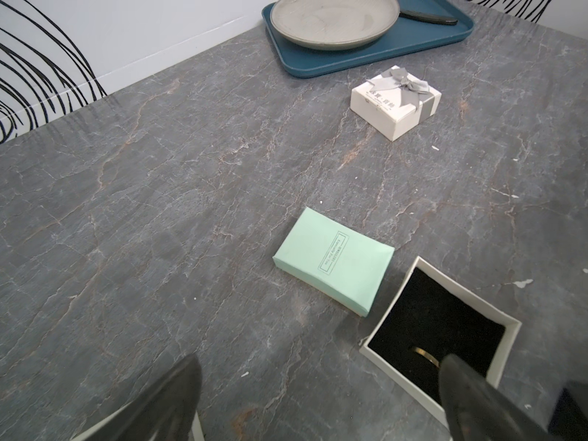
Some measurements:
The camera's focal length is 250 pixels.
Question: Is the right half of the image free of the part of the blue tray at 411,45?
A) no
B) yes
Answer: A

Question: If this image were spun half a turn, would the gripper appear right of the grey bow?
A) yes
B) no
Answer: A

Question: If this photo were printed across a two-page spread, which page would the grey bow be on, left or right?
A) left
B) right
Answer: B

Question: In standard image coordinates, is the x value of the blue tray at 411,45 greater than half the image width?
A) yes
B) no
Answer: A

